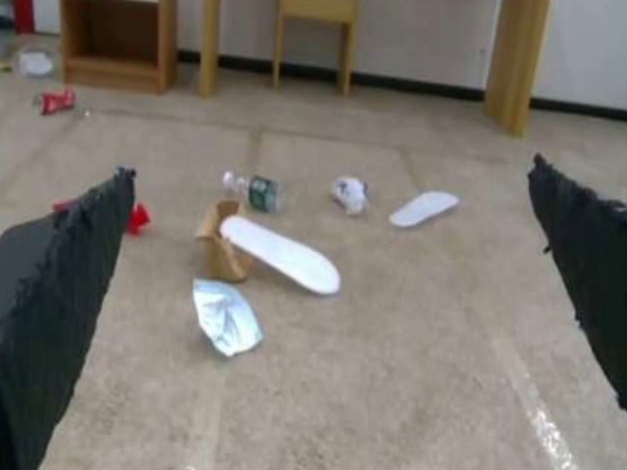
Q1. Would you say the point at (453, 89) sits under 6 ft away from the camera? Yes or no?
A1. no

Q2. Would you say the point at (343, 84) sits under 3.2 ft away from the camera? Yes or no?
A2. no

Q3. Would you say the point at (508, 450) sits under 2 ft away from the camera? Yes or no?
A3. no

Q4. Would you say the point at (365, 203) sits under 2.4 ft away from the camera? Yes or no?
A4. no

Q5. Would you say the point at (587, 73) sits under 4.2 ft away from the camera? Yes or no?
A5. no

Q6. Would you say the point at (239, 178) sits under 2.1 ft away from the camera? Yes or no?
A6. no

